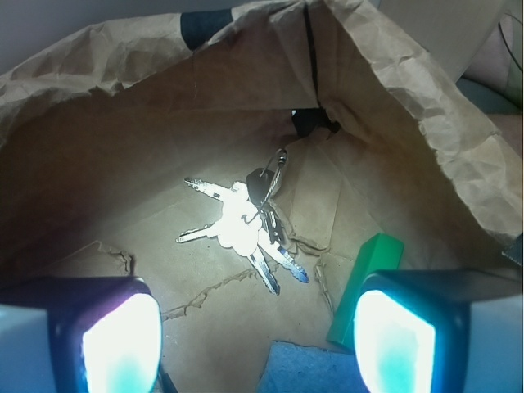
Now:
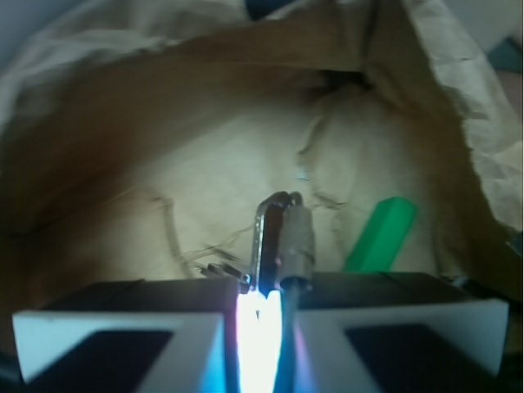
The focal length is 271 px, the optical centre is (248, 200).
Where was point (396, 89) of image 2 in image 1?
[359, 124]
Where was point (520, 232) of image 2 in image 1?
[516, 238]
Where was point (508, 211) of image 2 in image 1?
[495, 216]
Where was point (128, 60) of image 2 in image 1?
[80, 100]
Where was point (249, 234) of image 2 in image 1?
[220, 291]
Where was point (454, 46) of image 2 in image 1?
[392, 47]
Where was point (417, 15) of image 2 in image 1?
[349, 25]
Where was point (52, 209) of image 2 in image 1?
[12, 266]
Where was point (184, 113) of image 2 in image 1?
[153, 165]
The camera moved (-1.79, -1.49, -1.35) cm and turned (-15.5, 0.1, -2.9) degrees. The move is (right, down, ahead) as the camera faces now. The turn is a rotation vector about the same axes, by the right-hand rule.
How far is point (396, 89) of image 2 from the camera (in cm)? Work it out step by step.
In image 1: (359, 124)
Lens distortion: too large to triangulate
Depth: about 14.1 cm
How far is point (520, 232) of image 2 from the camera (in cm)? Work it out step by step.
In image 1: (516, 238)
Lens distortion: too large to triangulate
Depth: about 7.9 cm
